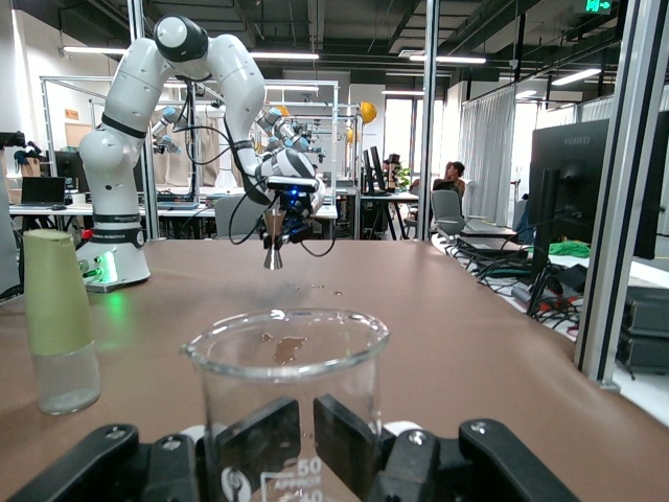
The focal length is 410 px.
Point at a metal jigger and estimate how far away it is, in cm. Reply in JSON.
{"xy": [273, 217], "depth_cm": 88.1}
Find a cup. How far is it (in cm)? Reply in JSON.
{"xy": [289, 377], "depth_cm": 9.4}
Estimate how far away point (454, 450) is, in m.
0.11
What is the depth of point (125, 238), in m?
1.04
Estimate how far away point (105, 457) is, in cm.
9.2
